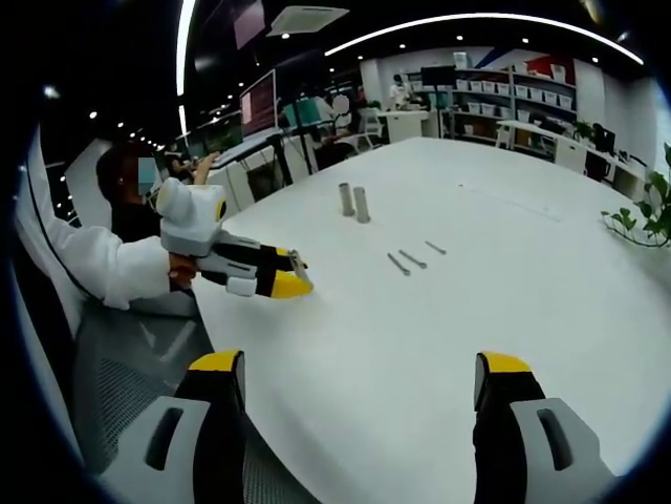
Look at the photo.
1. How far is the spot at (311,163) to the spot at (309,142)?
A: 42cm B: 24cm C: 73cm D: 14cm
B: 24cm
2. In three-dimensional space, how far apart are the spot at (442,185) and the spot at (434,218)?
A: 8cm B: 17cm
B: 17cm
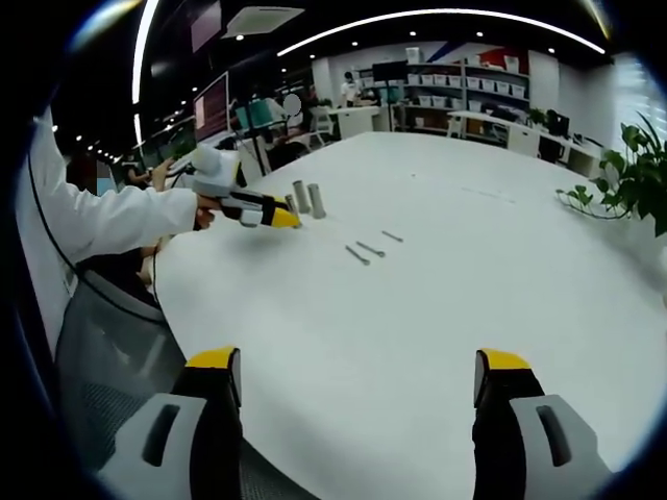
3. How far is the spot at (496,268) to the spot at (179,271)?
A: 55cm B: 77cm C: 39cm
A: 55cm
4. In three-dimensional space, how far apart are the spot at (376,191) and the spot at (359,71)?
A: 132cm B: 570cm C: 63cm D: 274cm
B: 570cm
